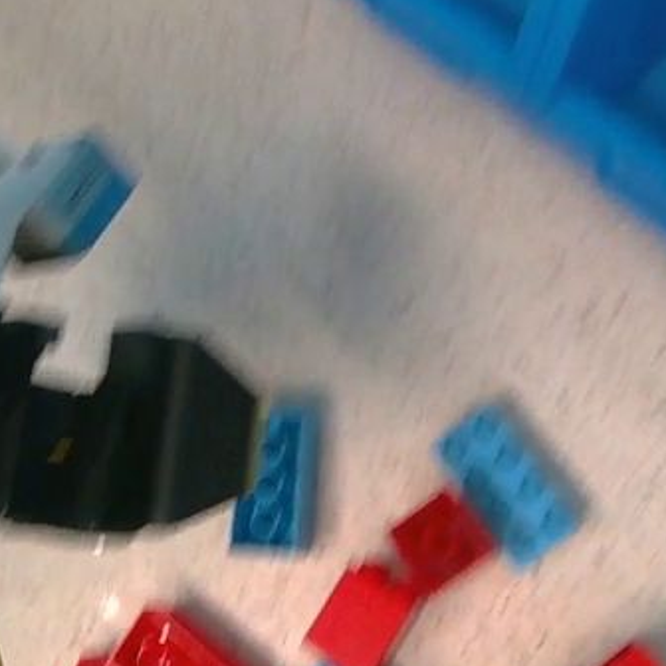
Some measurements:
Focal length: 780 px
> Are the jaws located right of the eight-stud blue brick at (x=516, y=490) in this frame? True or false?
false
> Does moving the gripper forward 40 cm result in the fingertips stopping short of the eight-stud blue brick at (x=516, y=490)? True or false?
false
